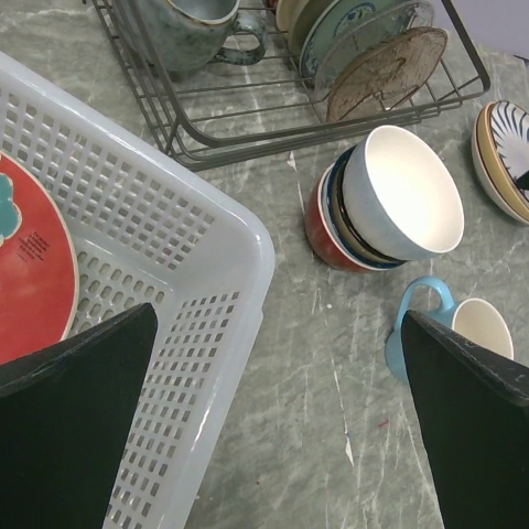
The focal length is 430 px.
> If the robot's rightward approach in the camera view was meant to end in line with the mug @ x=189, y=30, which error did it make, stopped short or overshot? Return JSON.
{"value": "overshot"}
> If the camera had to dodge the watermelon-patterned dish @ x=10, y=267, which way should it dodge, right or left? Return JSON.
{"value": "right"}
